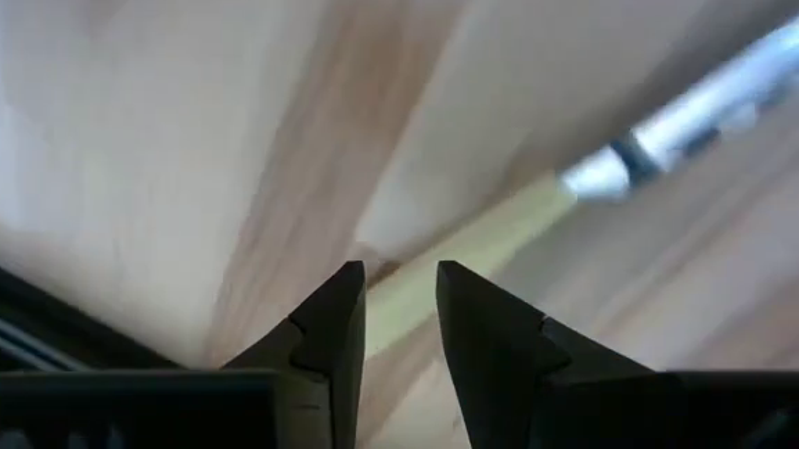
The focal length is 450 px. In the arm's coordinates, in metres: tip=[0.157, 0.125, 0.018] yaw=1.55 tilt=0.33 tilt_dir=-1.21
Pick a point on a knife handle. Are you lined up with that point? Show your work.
Knife handle: at (468, 251)
Going straight down, the gripper lands at: (422, 228)
Gap right in the picture ≈ 0.014 m
Gap up in the picture ≈ -0.006 m
Picture right, in the arm's axes = (cos(yaw), sin(yaw)) = (cos(1.55), sin(1.55)) = (0.021, 1.000)
Picture up, in the arm's axes = (-sin(yaw), cos(yaw)) = (-1.000, 0.021)
Move = gap right · picture right + gap up · picture up = 0.014 · (0.021, 1.000) + (-0.006) · (-1.000, 0.021) = (0.006, 0.014) m
Goal = tip + move = (0.157, 0.125) + (0.006, 0.014) = (0.163, 0.139) m
Length of the move = √(0.006² + 0.014²) = 0.015 m
Lined up (within 0.02 m)? 0.015 < 0.02, so yes
